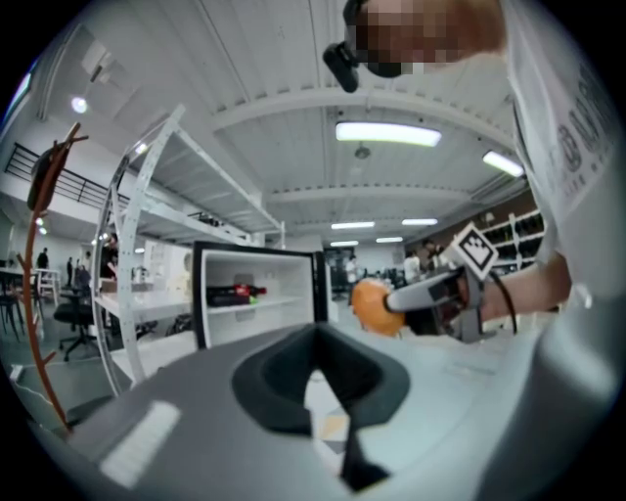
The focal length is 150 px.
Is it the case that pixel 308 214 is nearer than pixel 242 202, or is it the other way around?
pixel 242 202

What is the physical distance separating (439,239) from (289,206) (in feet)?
18.21

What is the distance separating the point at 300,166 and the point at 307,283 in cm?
225.5

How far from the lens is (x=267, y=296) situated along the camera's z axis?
597 millimetres

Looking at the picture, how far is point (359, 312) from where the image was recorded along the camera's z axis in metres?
0.18

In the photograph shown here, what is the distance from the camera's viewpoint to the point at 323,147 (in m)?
1.83

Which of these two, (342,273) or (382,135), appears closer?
(382,135)

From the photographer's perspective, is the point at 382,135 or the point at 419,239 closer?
the point at 382,135

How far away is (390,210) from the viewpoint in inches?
155.02

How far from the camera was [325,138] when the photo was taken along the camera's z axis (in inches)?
65.82

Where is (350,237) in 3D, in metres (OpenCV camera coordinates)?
(1.283, -0.478, 5.189)

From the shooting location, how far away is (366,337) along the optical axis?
0.08 metres

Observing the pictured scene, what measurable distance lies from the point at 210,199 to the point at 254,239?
3.859 feet

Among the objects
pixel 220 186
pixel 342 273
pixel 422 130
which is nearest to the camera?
pixel 220 186

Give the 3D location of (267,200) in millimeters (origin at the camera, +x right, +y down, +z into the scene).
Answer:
(-994, -1063, 2932)

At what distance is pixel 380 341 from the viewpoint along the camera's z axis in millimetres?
73

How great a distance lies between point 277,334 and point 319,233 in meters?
5.09

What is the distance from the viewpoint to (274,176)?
2.42 m

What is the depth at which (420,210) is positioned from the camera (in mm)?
3905

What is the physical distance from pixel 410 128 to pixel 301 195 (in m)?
2.20

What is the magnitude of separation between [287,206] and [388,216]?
3.17 meters

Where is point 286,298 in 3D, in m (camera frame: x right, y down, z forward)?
(-0.109, 0.183, 0.537)

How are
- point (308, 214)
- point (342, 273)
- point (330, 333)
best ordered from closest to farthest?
point (330, 333) < point (308, 214) < point (342, 273)
